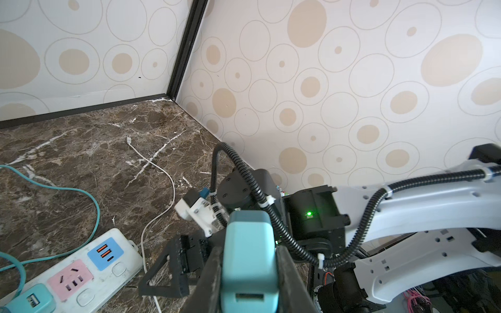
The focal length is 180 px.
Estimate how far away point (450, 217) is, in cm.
19.0
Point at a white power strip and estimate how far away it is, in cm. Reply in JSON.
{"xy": [81, 290], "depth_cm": 23.3}
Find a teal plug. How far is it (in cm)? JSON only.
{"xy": [40, 302], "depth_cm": 18.4}
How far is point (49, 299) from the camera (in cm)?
18.9
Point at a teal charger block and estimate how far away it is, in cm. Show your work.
Position in the image: (249, 281)
Opposite edges: (222, 261), (275, 261)
Size in pixels = 275 - 222 = 53 px
Physical size ≈ 2.4 cm
Distance from the camera = focal length · physical size / size in pixels = 180 · 2.4 / 53 = 8.2 cm
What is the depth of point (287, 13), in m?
0.501
